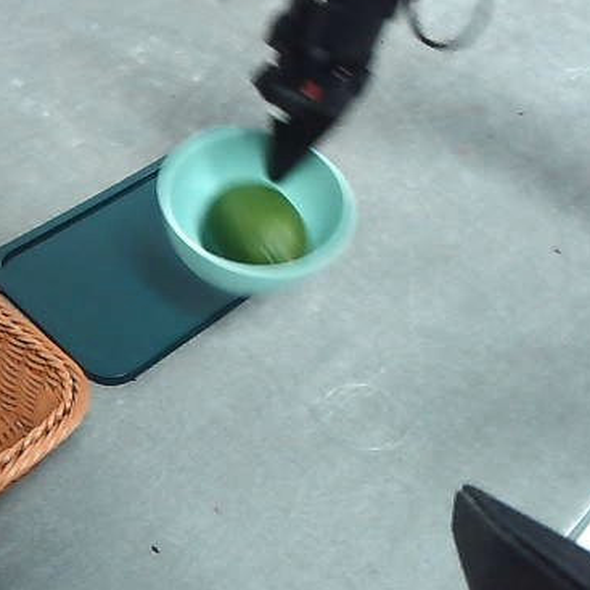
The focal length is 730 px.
Centering the tool tip on the dark tray near (x=103, y=278) calls for a sideways translation of 6 centimetres left.
The forward offset of the dark tray near (x=103, y=278) from the gripper's fingertips along the tool axis is 41 centimetres.
